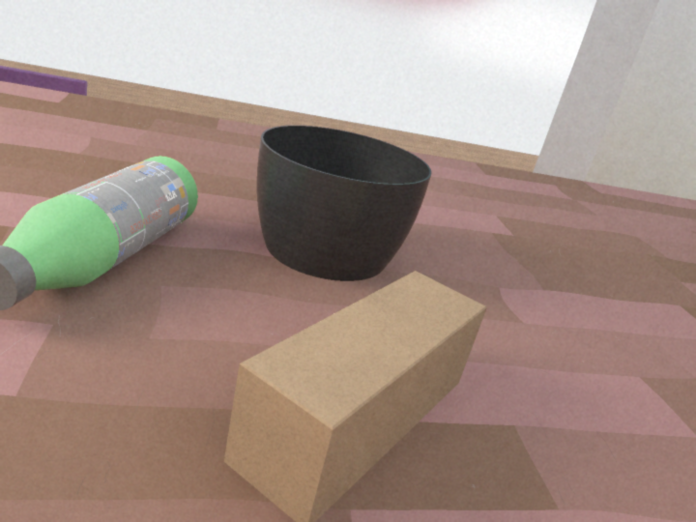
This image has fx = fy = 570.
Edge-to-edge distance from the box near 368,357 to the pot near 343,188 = 6.5 centimetres
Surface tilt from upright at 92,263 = 3°
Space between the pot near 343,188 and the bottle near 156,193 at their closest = 4.4 centimetres
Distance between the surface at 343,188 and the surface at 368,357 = 15.2 centimetres
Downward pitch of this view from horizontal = 26°
